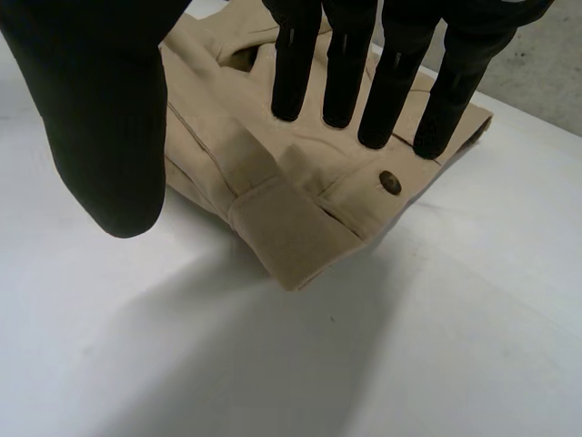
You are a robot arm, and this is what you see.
> Which one is closer to the lens, point (270,365) or point (102,413), in this image?
Point (102,413)
> At what distance from the camera does point (436,377) appear, in cm?
Roughly 15.4 cm
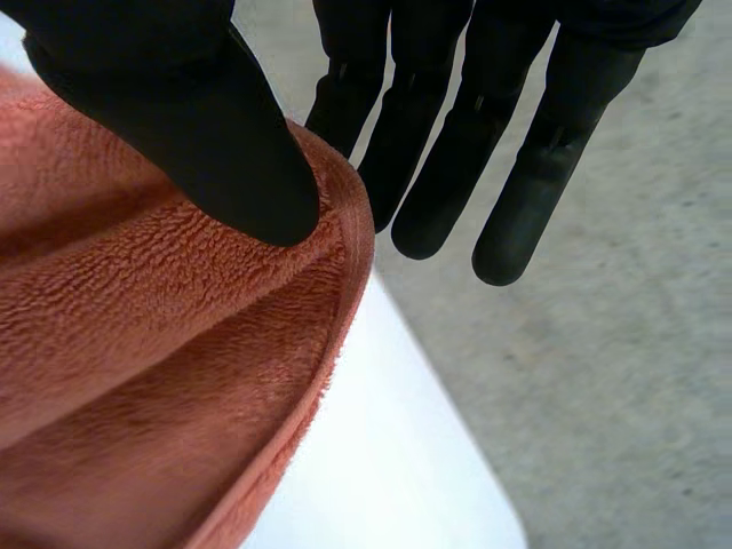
> Which one is closer to the lens, point (692,312) or point (436,403), in this image?
Point (692,312)
> At what distance from the camera does point (705,174) appear, in cm?
Roughly 47.9 cm
